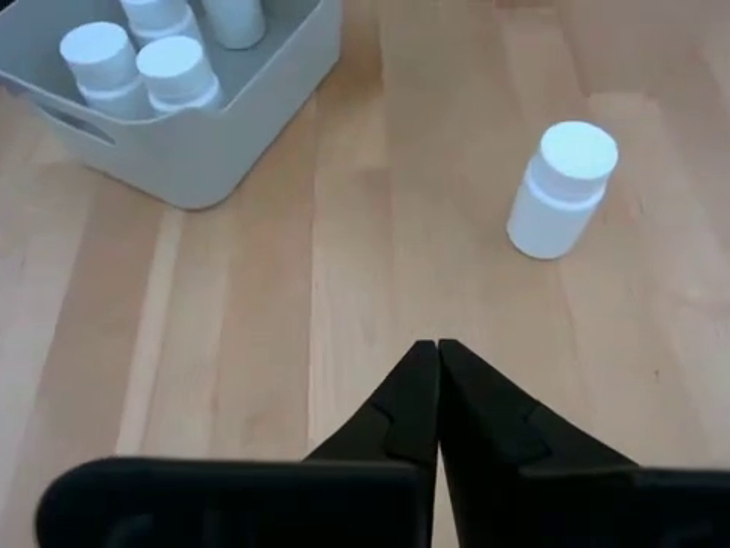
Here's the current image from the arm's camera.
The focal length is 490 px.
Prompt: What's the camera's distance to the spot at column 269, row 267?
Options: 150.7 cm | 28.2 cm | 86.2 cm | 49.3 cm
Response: 28.2 cm

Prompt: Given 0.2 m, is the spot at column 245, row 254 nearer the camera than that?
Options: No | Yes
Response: No

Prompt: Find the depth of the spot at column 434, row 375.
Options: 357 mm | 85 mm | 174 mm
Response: 85 mm

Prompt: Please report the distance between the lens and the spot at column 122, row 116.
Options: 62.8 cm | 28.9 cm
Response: 28.9 cm

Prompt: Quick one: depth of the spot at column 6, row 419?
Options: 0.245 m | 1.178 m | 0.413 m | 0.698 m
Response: 0.245 m

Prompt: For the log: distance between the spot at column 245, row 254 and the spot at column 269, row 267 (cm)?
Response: 1.7 cm

